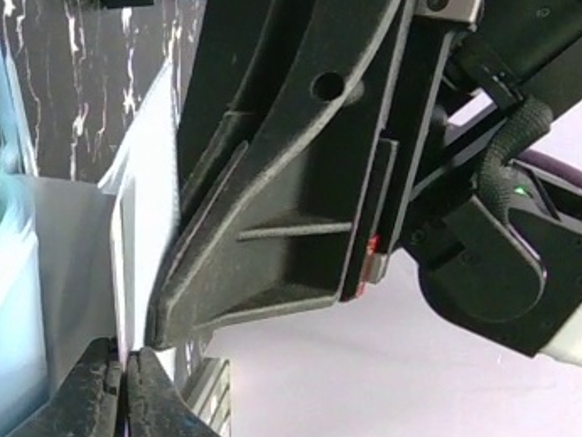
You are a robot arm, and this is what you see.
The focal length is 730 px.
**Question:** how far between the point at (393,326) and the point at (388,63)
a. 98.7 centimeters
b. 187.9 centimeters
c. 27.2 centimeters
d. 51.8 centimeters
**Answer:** d

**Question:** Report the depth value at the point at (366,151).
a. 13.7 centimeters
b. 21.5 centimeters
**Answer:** b

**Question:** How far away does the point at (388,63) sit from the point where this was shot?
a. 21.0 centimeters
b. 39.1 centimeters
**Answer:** a

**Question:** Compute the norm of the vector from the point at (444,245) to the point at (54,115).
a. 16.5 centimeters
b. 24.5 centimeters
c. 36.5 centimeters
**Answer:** a

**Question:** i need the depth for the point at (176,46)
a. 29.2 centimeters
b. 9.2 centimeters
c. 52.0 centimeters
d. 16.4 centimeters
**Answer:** c

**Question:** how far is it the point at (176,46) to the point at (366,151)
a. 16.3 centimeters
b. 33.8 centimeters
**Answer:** b

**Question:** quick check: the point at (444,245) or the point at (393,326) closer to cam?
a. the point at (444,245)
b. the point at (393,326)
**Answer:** a

